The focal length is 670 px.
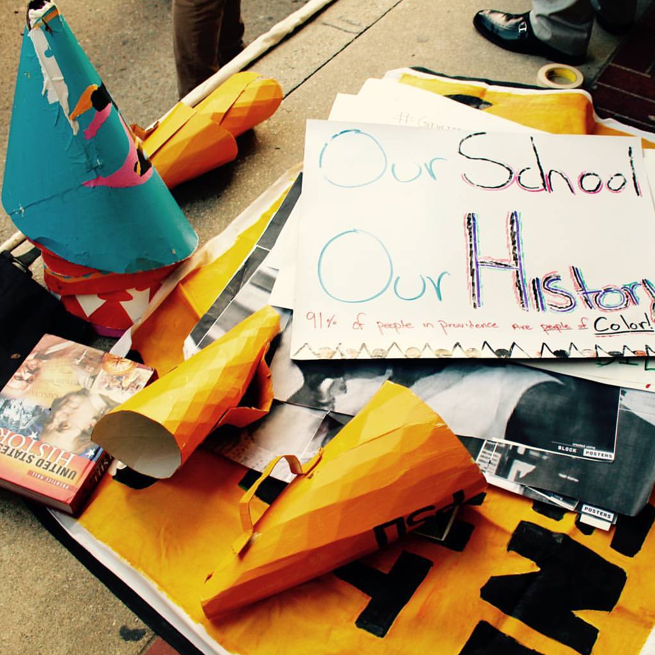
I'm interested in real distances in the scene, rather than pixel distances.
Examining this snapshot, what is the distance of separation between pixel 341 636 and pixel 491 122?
30.6 inches

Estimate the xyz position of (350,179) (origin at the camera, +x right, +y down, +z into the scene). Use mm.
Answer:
(33, -211, 951)

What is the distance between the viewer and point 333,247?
89 centimetres

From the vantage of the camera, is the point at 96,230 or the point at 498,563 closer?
the point at 498,563

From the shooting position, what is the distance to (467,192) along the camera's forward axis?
939mm

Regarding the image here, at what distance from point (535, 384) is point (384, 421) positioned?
0.23 meters

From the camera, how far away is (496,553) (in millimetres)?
696

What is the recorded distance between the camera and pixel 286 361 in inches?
32.3

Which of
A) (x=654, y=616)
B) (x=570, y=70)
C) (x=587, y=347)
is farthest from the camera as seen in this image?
(x=570, y=70)

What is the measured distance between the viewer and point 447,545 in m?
0.70

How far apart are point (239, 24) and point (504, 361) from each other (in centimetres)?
119

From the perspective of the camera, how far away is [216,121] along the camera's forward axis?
106 cm

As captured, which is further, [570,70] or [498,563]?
[570,70]

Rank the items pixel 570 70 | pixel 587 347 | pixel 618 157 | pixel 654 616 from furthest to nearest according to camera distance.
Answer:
pixel 570 70 → pixel 618 157 → pixel 587 347 → pixel 654 616

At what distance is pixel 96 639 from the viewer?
2.24 feet

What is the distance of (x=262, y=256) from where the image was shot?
94cm

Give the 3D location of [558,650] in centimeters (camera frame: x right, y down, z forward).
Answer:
(22, 31, 64)

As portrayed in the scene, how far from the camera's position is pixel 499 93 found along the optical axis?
1195mm

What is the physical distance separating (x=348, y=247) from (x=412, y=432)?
0.33m

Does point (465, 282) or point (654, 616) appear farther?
point (465, 282)

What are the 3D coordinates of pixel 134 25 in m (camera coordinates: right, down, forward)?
(-0.55, -0.86, 1.91)

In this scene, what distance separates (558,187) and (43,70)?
2.23ft

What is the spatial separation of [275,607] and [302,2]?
1.82 m
